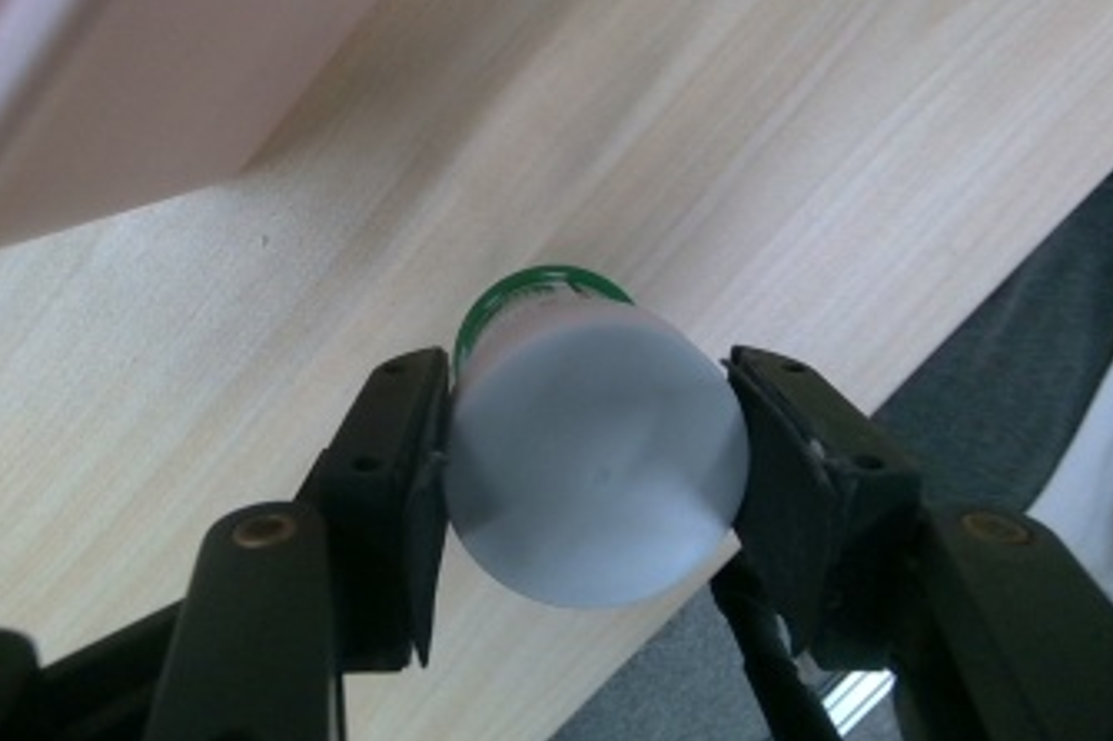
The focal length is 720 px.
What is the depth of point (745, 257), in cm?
19.4
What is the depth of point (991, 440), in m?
0.287
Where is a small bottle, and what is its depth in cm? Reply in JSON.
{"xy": [599, 433], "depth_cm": 9.0}
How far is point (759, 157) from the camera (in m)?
0.187
